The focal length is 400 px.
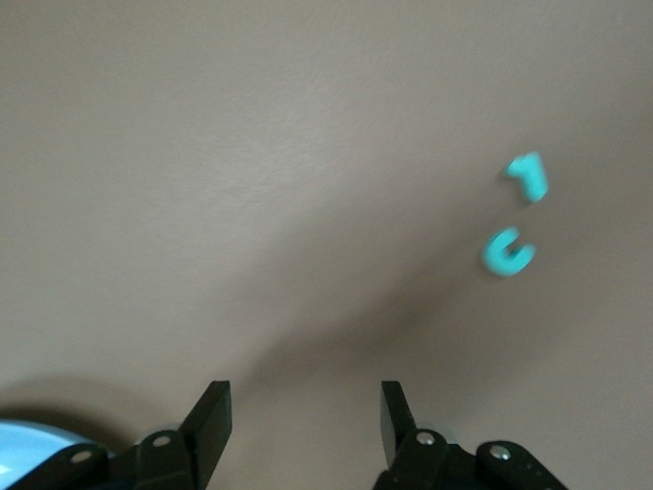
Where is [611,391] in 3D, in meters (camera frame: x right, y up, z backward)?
(0.175, -0.088, -0.244)

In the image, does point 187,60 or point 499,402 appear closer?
point 187,60

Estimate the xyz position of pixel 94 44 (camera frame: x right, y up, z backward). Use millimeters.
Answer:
(-132, 115, -220)

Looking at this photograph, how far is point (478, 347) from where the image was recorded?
24.0 cm

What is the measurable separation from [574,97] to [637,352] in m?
0.160

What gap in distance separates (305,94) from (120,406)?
216 millimetres

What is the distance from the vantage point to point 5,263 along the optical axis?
0.229 m

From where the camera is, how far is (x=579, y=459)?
24.7 centimetres

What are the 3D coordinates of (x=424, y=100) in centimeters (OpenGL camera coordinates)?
(5.5, 8.6, -22.7)

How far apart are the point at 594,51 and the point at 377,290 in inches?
7.36

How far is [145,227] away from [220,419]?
0.433 ft

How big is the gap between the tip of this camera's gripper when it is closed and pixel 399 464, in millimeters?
72

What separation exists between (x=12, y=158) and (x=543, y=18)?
0.314 metres

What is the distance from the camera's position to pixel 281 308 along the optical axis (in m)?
0.235

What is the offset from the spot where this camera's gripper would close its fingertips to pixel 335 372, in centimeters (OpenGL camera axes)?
(1.4, -1.2, -7.5)

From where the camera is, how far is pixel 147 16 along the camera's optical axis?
0.219 m

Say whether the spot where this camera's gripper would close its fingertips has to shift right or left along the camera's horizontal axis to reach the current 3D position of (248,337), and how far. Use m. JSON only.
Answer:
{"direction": "left", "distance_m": 0.038}

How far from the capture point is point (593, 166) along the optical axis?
0.762 ft

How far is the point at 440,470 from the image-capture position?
0.329ft

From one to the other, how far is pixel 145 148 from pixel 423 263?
0.574 ft

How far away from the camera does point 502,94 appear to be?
0.746ft

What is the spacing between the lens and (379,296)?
0.773 feet

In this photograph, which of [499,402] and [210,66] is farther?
[499,402]

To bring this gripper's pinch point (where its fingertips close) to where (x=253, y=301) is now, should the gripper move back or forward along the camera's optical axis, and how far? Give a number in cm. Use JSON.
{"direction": "forward", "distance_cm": 7.0}
